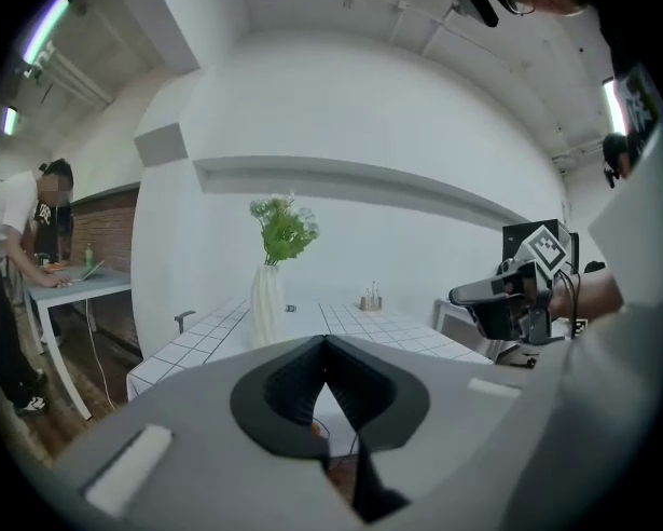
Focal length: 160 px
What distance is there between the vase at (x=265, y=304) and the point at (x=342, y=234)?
688 mm

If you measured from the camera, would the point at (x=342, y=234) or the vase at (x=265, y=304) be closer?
the vase at (x=265, y=304)

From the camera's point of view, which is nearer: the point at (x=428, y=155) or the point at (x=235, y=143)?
the point at (x=235, y=143)

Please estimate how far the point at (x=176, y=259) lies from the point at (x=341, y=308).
890 mm

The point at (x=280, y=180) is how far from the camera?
850 mm

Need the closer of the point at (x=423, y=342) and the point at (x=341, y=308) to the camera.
the point at (x=423, y=342)

